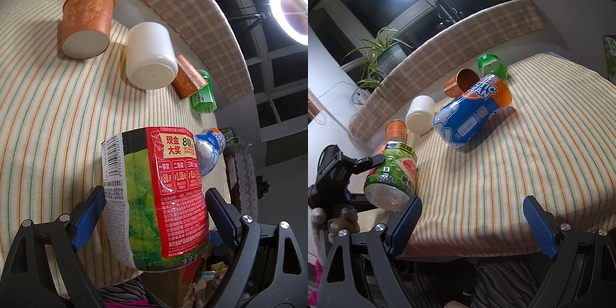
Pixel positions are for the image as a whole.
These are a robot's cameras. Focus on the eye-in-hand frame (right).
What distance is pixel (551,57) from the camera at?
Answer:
About 26 cm.
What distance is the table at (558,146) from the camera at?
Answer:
About 14 cm.
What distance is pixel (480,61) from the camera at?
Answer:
About 32 cm.
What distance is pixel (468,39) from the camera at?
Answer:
About 34 cm.
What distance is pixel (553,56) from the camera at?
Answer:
About 25 cm.
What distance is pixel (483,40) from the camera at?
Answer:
About 33 cm.
